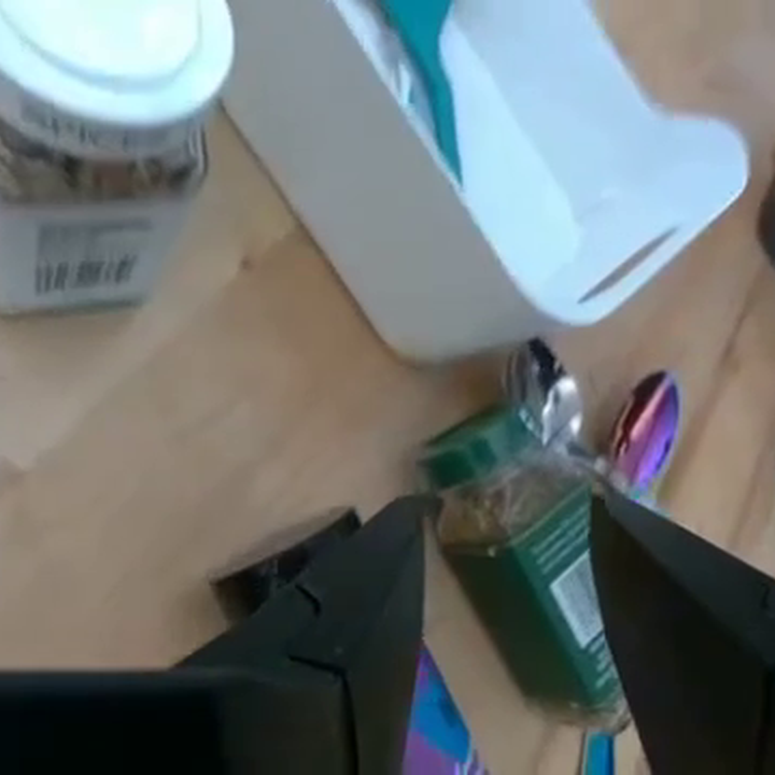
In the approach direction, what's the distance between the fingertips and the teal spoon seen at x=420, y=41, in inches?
Approx. 8.4 inches.
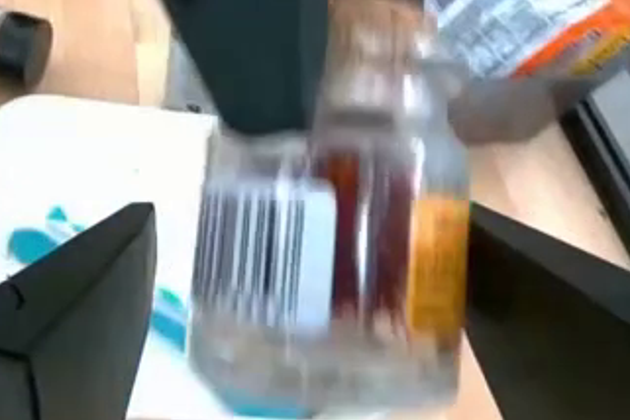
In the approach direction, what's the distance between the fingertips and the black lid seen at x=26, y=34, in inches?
Approx. 10.8 inches.
